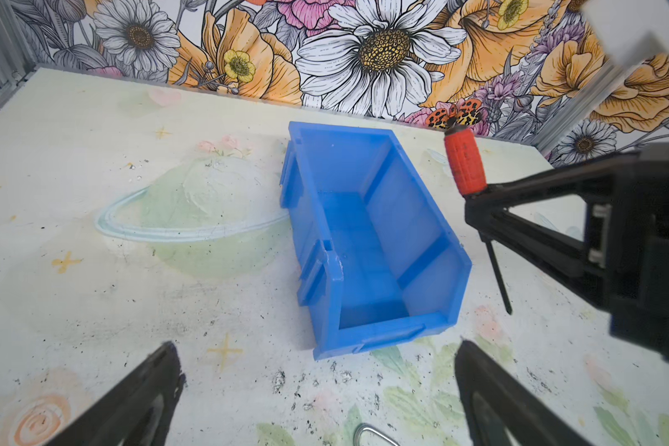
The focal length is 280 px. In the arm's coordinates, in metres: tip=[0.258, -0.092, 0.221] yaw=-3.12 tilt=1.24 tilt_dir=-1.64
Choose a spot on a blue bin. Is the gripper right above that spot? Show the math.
Blue bin: pixel (383, 258)
Where the gripper would land: (255, 441)
Gap right in the picture ≈ 0.151 m
Gap up in the picture ≈ 0.190 m
Picture right, in the arm's axes = (cos(yaw), sin(yaw)) = (cos(-3.12), sin(-3.12)) = (-1.000, -0.022)
Picture up, in the arm's axes = (-sin(yaw), cos(yaw)) = (0.022, -1.000)
Move = gap right · picture right + gap up · picture up = 0.151 · (-1.000, -0.022) + 0.190 · (0.022, -1.000) = (-0.147, -0.193) m
Target = tip + move = (0.258, -0.092) + (-0.147, -0.193) = (0.111, -0.285) m
Distance to move = √((-0.147)² + (-0.193)²) = 0.243 m
Lined up (within 0.02 m)? 0.243 ≥ 0.02, so no
